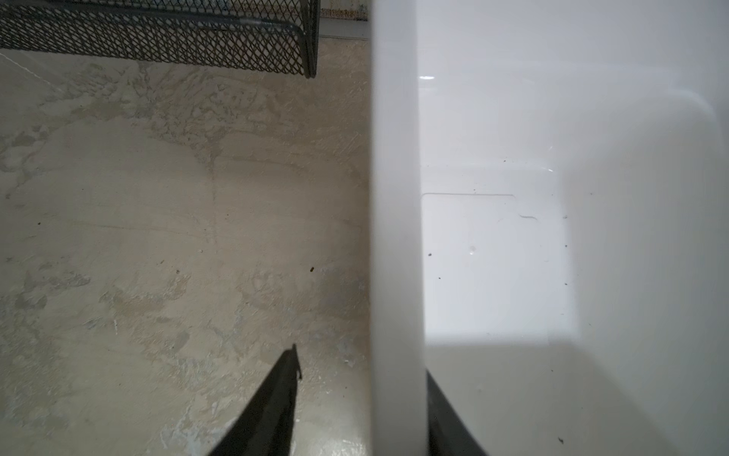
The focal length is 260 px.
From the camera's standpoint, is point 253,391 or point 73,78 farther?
point 73,78

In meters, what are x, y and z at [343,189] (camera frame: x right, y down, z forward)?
(-0.007, -0.027, 0.242)

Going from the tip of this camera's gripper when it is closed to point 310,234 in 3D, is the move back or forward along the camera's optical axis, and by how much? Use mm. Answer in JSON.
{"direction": "forward", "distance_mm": 141}

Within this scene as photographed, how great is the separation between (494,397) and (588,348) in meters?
0.093

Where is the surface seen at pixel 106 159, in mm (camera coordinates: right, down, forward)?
(-223, -52, 234)

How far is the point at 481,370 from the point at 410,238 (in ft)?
0.733

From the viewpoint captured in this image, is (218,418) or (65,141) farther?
(65,141)

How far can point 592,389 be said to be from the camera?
8.96 inches

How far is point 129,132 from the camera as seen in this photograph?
0.238m

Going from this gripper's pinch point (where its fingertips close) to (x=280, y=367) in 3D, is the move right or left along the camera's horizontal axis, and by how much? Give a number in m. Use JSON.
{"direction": "left", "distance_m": 0.022}

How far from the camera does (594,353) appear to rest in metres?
0.223

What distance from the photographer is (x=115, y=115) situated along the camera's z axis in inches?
9.43

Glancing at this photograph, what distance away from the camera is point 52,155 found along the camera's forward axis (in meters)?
0.232

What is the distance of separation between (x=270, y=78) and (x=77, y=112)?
0.592 feet

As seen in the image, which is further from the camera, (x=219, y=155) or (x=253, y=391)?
(x=219, y=155)

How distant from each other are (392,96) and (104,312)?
28.6cm

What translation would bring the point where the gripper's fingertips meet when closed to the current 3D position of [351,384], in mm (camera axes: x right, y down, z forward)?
(2, 81, 126)

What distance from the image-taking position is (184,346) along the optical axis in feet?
0.715

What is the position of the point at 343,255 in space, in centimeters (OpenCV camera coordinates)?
(-0.6, 3.0, 23.4)

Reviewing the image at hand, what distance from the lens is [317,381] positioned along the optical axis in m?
0.219

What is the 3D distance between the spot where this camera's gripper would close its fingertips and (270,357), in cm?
15.5

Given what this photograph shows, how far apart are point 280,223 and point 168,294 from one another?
0.363ft

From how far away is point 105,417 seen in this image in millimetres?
208

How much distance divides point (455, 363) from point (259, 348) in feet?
0.564

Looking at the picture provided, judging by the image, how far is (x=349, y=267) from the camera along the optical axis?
9.16 inches
